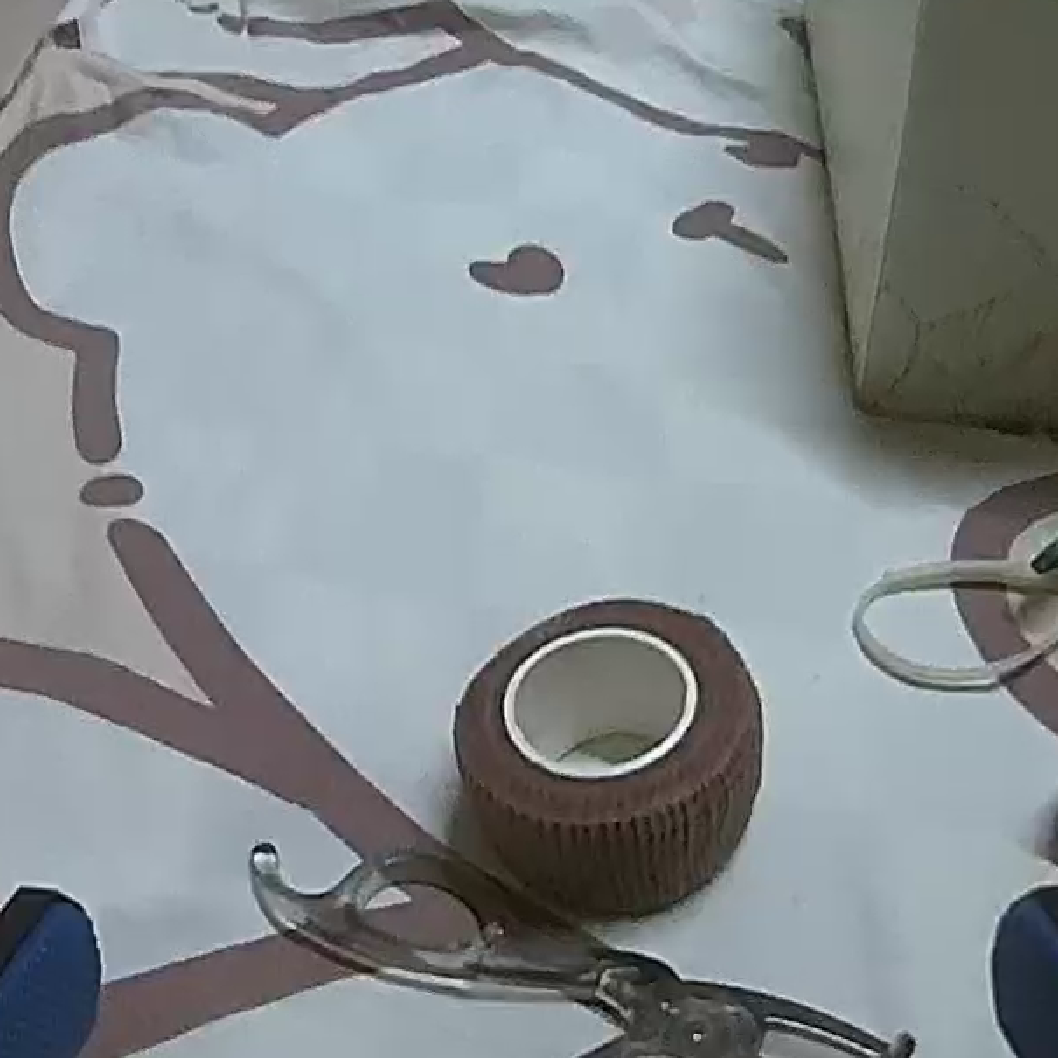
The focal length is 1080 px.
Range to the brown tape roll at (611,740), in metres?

0.157 m

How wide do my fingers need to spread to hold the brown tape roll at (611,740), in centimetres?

4.5 cm

